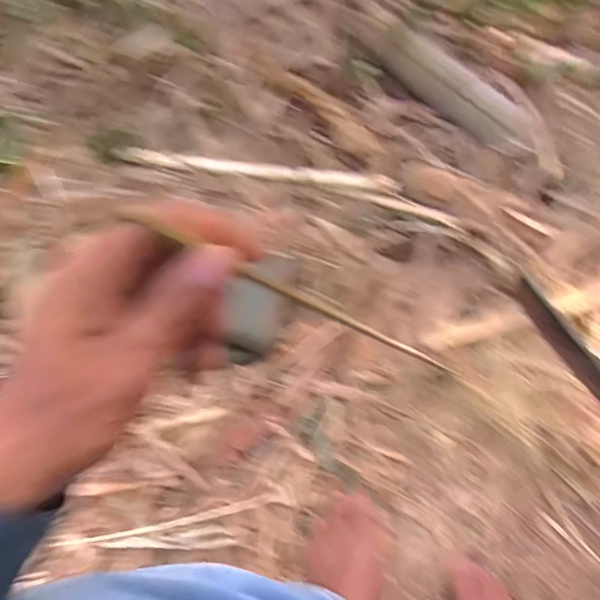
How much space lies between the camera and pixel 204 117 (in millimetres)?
899

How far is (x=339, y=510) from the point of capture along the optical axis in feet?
1.984

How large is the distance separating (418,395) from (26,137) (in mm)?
853

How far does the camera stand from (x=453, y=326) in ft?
2.444

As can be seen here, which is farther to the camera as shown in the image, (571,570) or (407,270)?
(407,270)

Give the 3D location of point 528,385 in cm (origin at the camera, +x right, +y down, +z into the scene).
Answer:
(32.9, 12.3, 69.4)

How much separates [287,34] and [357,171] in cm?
37.1

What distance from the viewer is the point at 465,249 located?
83.5 centimetres

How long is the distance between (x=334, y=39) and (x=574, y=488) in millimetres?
919

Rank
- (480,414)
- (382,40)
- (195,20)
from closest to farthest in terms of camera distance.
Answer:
1. (480,414)
2. (382,40)
3. (195,20)

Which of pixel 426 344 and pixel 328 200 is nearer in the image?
pixel 426 344

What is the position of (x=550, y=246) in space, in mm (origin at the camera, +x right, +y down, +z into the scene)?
(405, -86, 778)

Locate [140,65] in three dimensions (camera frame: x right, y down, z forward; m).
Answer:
(-0.318, -0.469, 0.965)

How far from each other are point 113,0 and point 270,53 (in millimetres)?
407

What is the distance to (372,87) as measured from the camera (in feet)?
3.271

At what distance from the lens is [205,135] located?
0.904m

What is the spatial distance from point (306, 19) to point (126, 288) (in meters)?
1.049

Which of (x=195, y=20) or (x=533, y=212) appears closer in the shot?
(x=533, y=212)

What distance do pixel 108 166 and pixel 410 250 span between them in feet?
1.902

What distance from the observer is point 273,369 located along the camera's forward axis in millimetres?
705

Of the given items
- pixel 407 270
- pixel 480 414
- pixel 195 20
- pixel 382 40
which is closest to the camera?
pixel 480 414

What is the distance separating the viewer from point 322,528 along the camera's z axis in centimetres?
59.5

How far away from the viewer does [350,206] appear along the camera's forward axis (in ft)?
2.874
